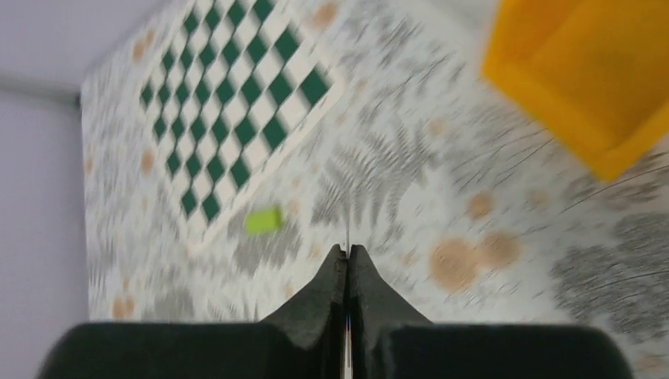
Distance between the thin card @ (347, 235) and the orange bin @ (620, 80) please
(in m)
I get 0.259 m.
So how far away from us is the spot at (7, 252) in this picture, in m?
The spot at (7, 252) sits about 0.758 m away.
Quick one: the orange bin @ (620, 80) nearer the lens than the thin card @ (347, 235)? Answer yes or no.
yes
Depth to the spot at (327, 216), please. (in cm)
I'd say 42.1 cm.
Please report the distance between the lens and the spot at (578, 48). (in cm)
Close to 28.5 cm.
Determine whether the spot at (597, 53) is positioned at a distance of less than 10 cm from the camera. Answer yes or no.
no
